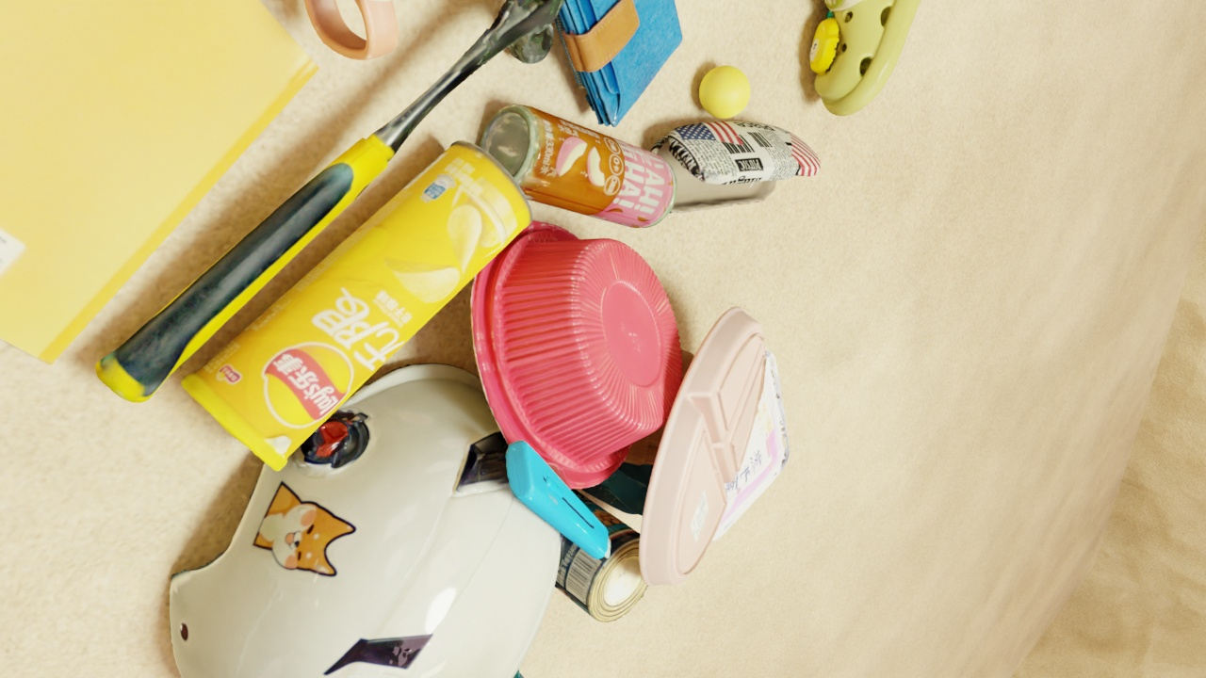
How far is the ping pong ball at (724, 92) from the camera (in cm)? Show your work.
Edges: (724, 65), (724, 119)
Real span across the line of sight ≈ 4.3 cm
Span in pixels = 119 - 65 = 54 px
Focal length ≈ 860 px
Depth = focal length * real span / span in pixels = 860 * 4.3 / 54 = 68.5 cm
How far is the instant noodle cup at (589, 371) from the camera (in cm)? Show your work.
Edges: (569, 233), (571, 488)
Real span across the line of sight ≈ 17.5 cm
Span in pixels = sqrt((571 - 569)^2 + (488 - 233)^2) = 255 px
Depth = focal length * real span / span in pixels = 860 * 17.5 / 255 = 59.0 cm
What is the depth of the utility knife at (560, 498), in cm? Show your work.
Edges: (505, 453), (606, 558)
Real span across the line of sight ≈ 9.5 cm
Span in pixels = sqrt((606 - 505)^2 + (558 - 453)^2) = 146 px
Depth = focal length * real span / span in pixels = 860 * 9.5 / 146 = 56.0 cm
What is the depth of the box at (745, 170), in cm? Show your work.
Edges: (672, 172), (816, 153)
Real span across the line of sight ≈ 11.6 cm
Span in pixels = sqrt((816 - 672)^2 + (172 - 153)^2) = 145 px
Depth = focal length * real span / span in pixels = 860 * 11.6 / 145 = 68.8 cm
